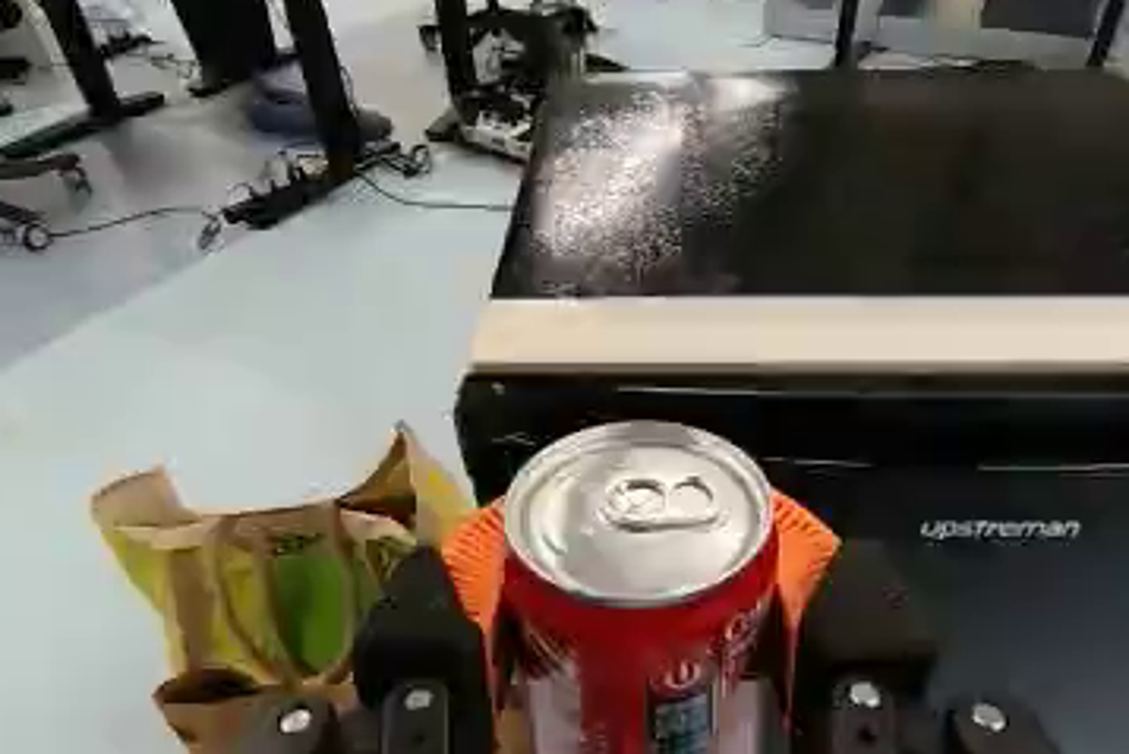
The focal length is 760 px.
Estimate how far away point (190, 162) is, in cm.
245.3
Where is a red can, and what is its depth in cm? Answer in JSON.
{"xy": [638, 591], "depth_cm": 13.9}
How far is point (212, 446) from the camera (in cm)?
144.2
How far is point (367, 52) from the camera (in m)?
3.302
